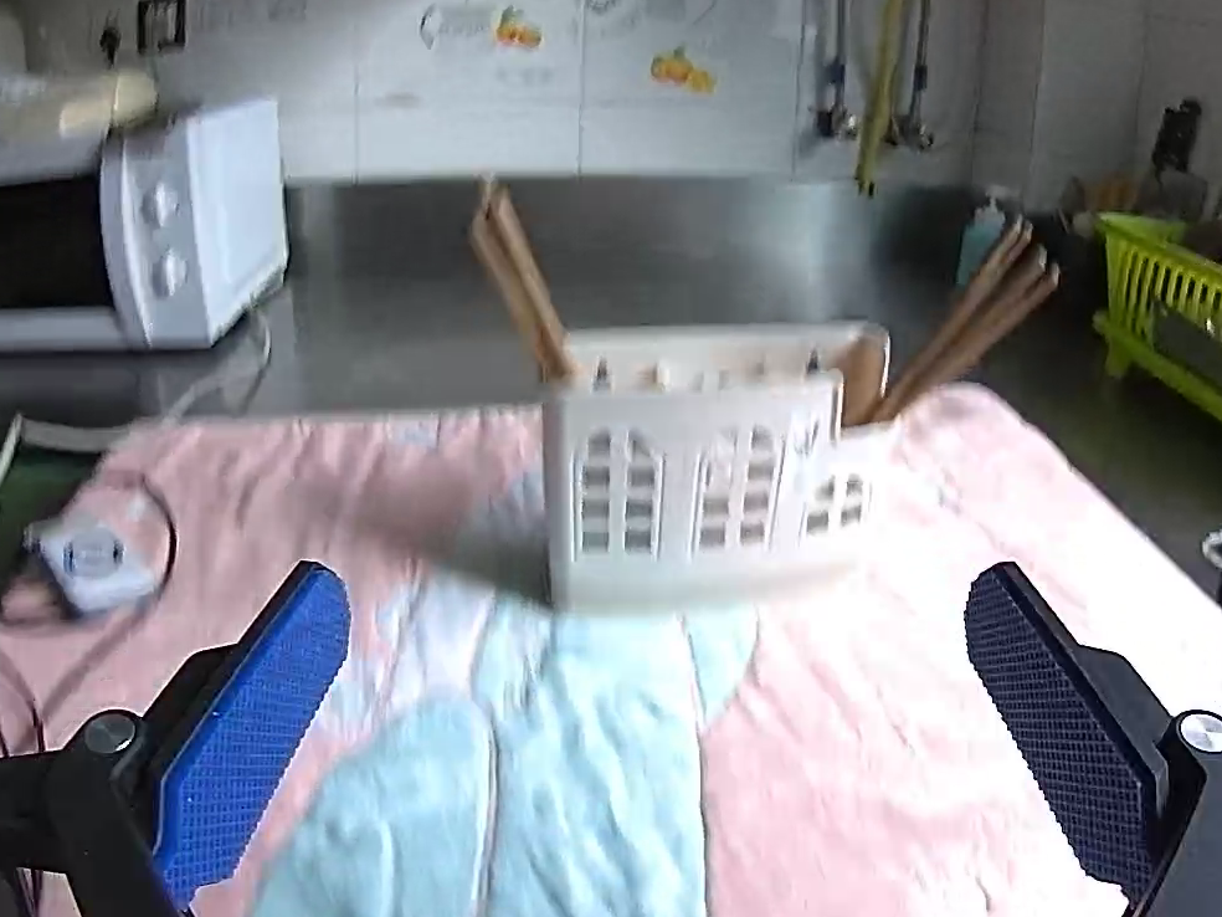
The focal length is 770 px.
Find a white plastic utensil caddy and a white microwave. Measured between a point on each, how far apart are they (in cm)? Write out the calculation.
White plastic utensil caddy: at (708, 470), depth ≈ 38.1 cm
White microwave: at (149, 234), depth ≈ 66.9 cm
Offset in the image plane ≈ 58.7 cm
Depth offset = 66.9 − 38.1 = 28.8 cm
Distance = √(offset in the image plane² + depth offset²) = √(58.7² + 28.8²) = 65.4 cm
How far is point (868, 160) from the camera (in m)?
1.162
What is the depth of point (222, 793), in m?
0.066
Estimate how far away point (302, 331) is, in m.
0.807
